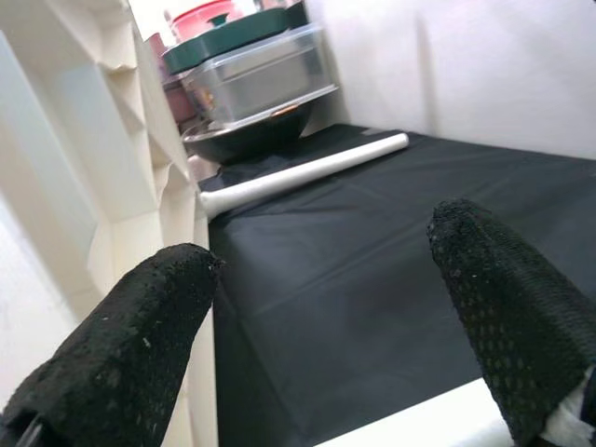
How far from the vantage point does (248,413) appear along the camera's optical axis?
0.28 meters

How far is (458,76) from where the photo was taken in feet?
1.93

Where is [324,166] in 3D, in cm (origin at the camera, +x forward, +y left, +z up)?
(66.8, -4.9, 9.8)

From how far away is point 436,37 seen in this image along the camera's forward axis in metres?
0.59

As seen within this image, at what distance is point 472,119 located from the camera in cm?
60.0

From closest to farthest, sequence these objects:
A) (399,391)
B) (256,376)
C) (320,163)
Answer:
(399,391) → (256,376) → (320,163)

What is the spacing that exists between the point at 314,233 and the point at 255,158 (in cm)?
46.6

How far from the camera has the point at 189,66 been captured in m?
0.87

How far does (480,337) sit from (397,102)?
74.1 centimetres

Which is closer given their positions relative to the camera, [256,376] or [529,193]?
[256,376]

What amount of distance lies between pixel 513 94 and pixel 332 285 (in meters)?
0.38

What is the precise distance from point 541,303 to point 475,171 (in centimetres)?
51.1

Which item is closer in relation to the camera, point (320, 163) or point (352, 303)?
point (352, 303)

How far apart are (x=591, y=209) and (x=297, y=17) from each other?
74.4 cm

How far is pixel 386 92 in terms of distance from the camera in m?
0.77

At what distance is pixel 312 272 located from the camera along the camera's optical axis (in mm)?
419

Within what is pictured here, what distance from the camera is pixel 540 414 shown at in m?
0.06

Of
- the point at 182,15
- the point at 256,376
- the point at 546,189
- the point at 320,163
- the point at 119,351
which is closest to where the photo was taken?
the point at 119,351

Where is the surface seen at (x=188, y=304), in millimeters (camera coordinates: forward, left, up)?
(84, 24, -18)

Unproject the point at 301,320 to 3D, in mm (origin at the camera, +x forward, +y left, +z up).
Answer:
(353, -4, -93)

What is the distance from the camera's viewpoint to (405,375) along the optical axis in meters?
0.26

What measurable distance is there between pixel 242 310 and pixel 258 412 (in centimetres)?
12.9

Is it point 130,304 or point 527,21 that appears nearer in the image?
point 130,304
